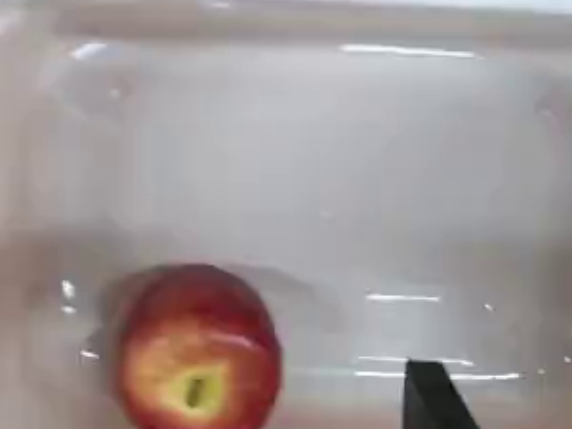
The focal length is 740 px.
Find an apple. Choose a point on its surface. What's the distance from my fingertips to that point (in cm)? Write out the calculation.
Where the fingertips would meet: at (193, 370), depth ≈ 15.6 cm
Apple: at (197, 378), depth ≈ 30.4 cm
Ahead = object depth − fingertip depth = 30.4 − 15.6 = 14.8 cm
Right of the fingertips ≈ -0.6 cm
Down from the fingertips ≈ 5.1 cm
Distance = √(ahead² + right² + down²) = √(14.8² + (-0.6)² + 5.1²) = 15.7 cm
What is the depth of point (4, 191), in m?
0.33
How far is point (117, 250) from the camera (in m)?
0.36
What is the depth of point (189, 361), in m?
0.30
